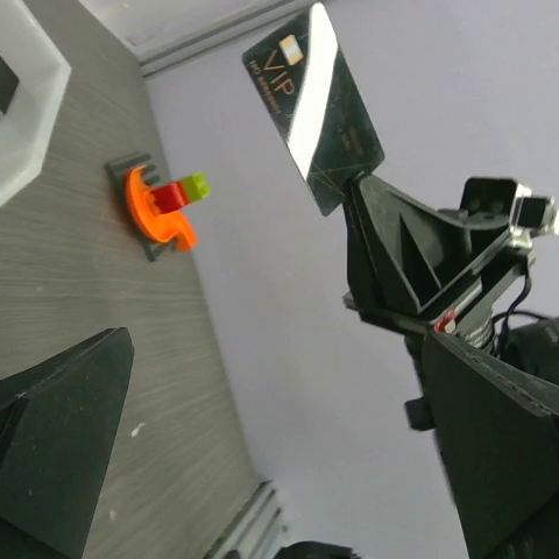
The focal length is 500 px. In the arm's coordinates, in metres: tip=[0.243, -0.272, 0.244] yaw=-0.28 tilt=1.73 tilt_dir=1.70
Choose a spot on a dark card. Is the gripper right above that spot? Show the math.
Dark card: pixel (294, 63)
Where the gripper would land: left of the image
Gap right in the image ~ -0.065 m (measured in the arm's xy plane; from this camera angle, the point appears right of the landing spot)
Gap up in the image ~ 0.113 m
Image right, in the arm's axes = (cos(yaw), sin(yaw)) = (cos(-0.28), sin(-0.28)) = (0.961, -0.276)
Image up, in the arm's axes = (-sin(yaw), cos(yaw)) = (0.276, 0.961)
Move = gap right * image right + gap up * image up = -0.065 * (0.961, -0.276) + 0.113 * (0.276, 0.961) = (-0.031, 0.127) m
Target = tip + move = (0.243, -0.272) + (-0.031, 0.127) = (0.212, -0.145) m
Distance to move = sqrt((-0.031)**2 + 0.127**2) = 0.131 m
Lined up (within 0.02 m)? 0.131 >= 0.02, so no
